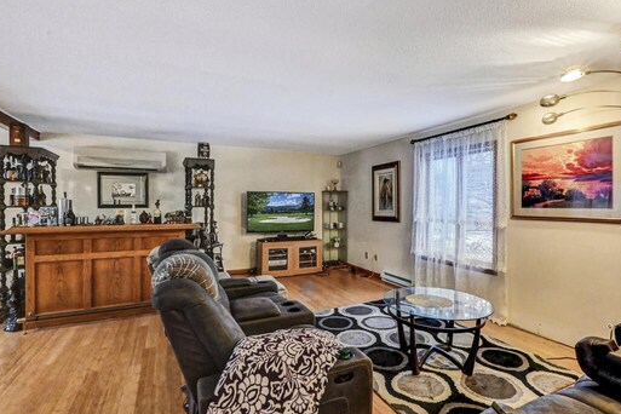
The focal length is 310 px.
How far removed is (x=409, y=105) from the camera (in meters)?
3.20

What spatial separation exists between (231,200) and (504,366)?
4.61 meters

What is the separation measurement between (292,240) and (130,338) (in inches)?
122

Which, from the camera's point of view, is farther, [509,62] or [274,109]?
[274,109]

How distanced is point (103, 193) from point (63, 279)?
5.77 ft

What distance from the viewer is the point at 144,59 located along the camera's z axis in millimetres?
2289

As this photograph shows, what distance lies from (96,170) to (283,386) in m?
4.84

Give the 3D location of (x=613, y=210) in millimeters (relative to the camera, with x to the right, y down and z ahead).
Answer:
(2494, 26, 2431)

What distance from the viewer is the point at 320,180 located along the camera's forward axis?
6.31 m

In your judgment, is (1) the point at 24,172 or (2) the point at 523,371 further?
(1) the point at 24,172

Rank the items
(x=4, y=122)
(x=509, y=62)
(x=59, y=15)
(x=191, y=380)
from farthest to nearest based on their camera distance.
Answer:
1. (x=4, y=122)
2. (x=509, y=62)
3. (x=59, y=15)
4. (x=191, y=380)

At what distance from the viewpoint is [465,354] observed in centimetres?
256

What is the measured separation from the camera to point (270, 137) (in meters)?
4.76

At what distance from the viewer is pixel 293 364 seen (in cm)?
131

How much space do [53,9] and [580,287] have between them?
13.8 ft

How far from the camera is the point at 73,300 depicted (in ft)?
11.4

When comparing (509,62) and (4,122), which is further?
(4,122)

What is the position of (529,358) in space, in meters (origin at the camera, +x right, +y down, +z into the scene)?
(1.84, 1.27, 2.47)

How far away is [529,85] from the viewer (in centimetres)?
259

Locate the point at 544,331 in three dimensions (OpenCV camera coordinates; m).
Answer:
(2.29, 1.22, 2.89)

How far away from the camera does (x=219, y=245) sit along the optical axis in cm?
495

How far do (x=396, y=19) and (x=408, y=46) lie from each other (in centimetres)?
32

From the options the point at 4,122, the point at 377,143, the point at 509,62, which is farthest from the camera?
the point at 377,143
